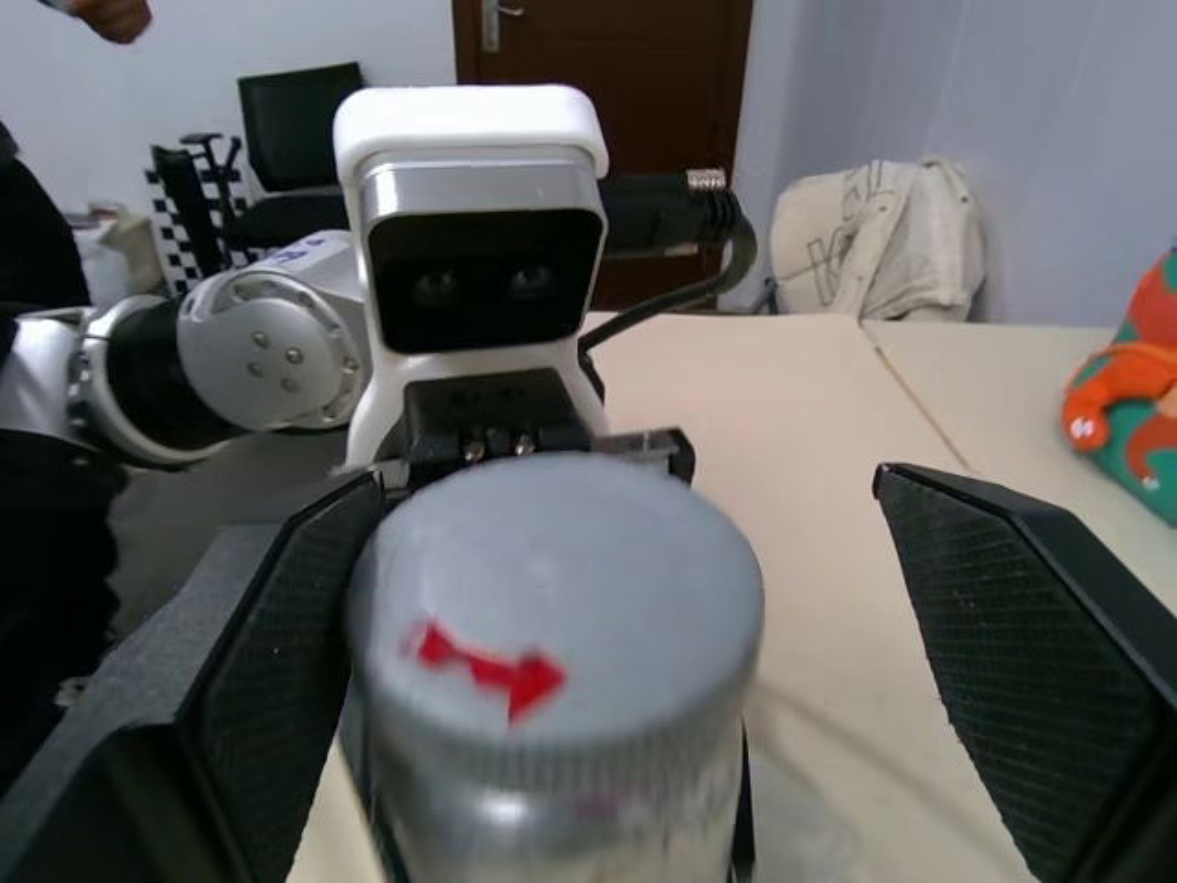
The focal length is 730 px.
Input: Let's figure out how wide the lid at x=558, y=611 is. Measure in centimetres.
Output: 4.5 cm
